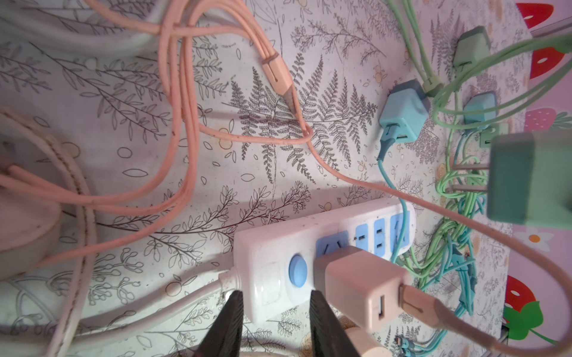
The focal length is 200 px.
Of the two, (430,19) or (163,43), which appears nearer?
(163,43)

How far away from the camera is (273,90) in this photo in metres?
0.15

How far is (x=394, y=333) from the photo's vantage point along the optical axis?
260 mm

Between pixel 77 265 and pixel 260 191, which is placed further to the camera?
pixel 260 191

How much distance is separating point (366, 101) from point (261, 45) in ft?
0.41

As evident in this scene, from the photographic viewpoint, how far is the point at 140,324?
0.12 metres

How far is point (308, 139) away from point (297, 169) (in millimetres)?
24

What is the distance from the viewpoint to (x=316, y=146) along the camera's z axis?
0.575ft

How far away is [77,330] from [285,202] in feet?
0.45

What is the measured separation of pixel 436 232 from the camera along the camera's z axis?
29.3 centimetres

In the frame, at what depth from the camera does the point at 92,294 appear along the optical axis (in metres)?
0.11

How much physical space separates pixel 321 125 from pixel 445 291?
1.159 ft

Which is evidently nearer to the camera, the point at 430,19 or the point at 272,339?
the point at 272,339

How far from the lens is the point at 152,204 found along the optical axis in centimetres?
11.8

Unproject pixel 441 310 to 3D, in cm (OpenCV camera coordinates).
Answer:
(8.2, 5.7, 10.0)

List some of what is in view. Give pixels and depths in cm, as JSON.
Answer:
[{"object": "pink adapter", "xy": [355, 287], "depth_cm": 11.1}]

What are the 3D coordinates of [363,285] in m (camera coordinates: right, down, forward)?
(0.047, 0.051, 0.110)

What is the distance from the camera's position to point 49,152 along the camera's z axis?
91 mm
